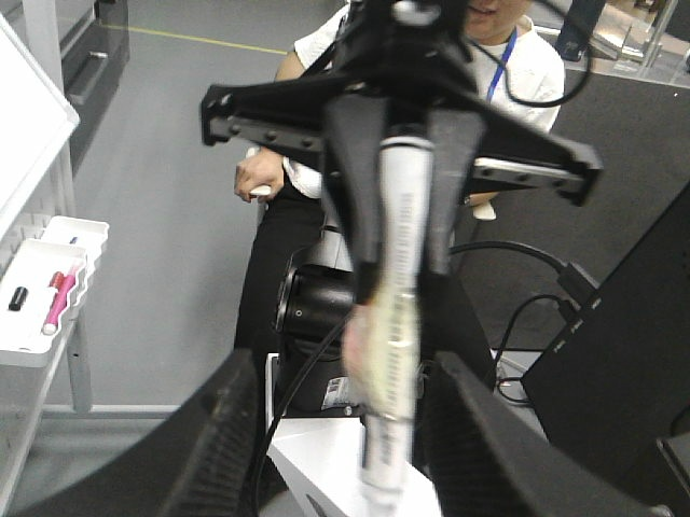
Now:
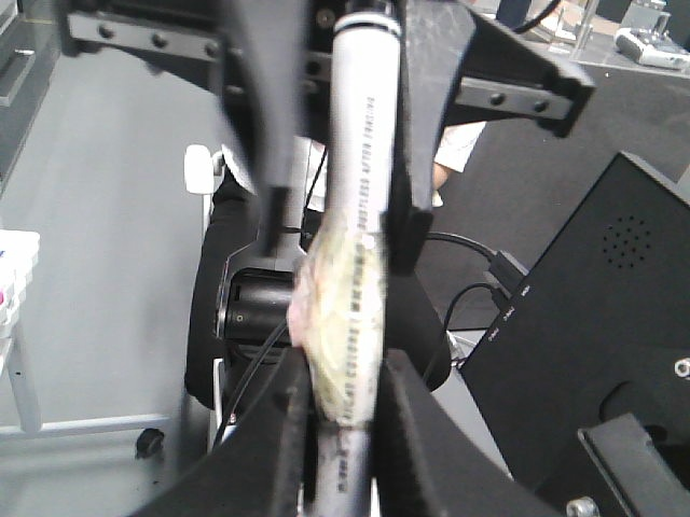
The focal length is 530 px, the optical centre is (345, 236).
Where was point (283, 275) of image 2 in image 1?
[341, 274]
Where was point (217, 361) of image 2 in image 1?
[270, 355]
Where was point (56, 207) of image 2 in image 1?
[118, 200]
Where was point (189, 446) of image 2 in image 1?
hidden
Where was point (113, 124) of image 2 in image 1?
[174, 124]
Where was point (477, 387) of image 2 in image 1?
[538, 397]
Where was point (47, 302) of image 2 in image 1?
[105, 290]
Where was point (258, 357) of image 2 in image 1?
[315, 354]
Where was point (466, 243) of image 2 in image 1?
[534, 254]
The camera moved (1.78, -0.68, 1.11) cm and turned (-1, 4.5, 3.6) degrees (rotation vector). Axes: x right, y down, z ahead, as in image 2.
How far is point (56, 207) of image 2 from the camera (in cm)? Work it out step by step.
Match in image 1: (118, 200)
Lens distortion: small
Without the rotation = (118, 200) rotated by (1, -4.5, -3.6) degrees = (64, 205)
Parallax in x = 64 - 56 = 8 px, too small to triangulate
Depth by eye ≈ 189.4 cm
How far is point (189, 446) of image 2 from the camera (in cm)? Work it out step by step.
Match in image 1: hidden, so can't triangulate
Depth by eye ≈ 129.2 cm
